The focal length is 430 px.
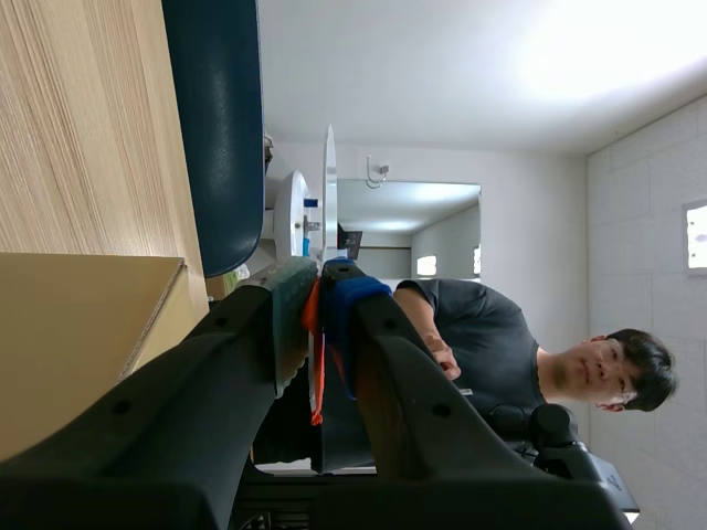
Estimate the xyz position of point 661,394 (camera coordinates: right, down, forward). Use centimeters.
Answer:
(67.1, 29.6, 95.3)

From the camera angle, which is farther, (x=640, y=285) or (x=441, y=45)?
(x=640, y=285)

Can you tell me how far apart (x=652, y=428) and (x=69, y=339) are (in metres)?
2.55

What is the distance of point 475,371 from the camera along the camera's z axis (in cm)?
103.2

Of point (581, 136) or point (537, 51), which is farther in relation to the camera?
point (581, 136)

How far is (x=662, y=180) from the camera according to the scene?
2.02 meters

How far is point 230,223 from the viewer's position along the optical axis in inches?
22.70

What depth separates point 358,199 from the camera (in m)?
2.84

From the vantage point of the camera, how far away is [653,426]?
204.3cm

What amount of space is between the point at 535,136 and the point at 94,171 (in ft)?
7.98

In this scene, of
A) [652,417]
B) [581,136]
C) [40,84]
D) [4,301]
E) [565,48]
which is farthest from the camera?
[581,136]

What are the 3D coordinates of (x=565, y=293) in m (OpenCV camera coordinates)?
(1.212, 0.182, 2.551)

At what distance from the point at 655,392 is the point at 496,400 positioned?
0.34 metres

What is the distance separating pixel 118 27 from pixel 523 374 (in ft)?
3.41

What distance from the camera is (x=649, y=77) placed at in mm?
1707

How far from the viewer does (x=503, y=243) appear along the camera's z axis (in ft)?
8.44

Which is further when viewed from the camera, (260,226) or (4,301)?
(260,226)

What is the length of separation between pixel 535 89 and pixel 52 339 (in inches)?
81.22

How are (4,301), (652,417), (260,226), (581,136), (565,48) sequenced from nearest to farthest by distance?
(4,301) < (260,226) < (565,48) < (652,417) < (581,136)

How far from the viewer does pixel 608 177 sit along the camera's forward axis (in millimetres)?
2398

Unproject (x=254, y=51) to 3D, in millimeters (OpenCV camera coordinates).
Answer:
(-128, -255, 518)

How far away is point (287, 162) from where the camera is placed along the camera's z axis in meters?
2.57

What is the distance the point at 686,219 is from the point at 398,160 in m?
1.46
